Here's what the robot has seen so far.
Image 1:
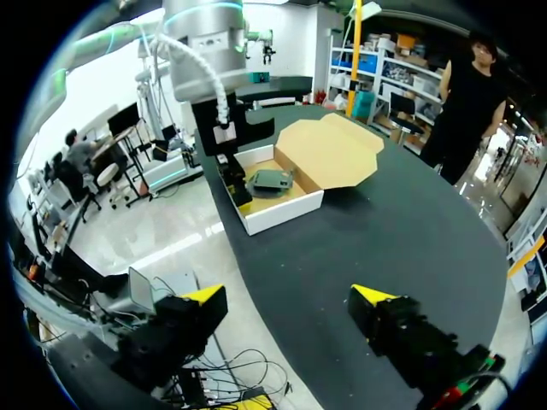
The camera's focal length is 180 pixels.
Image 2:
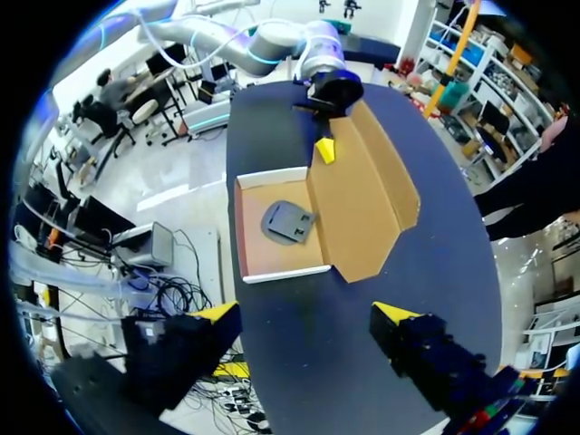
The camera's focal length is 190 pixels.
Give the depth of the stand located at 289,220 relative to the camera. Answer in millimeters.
340

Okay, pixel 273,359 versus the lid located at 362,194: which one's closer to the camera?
lid located at 362,194

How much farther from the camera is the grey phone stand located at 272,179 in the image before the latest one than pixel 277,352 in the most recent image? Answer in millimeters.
69

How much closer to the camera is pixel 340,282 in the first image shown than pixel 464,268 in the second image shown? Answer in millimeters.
102

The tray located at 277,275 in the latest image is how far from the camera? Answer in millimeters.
287

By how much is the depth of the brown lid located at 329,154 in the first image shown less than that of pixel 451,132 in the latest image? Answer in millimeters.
1269

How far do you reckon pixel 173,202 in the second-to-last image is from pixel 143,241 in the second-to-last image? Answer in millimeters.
470

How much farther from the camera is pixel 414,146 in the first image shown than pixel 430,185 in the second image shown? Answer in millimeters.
1655

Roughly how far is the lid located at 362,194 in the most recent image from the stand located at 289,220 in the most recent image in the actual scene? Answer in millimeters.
153

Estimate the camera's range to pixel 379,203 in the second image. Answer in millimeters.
203

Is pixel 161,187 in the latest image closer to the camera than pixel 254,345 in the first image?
No

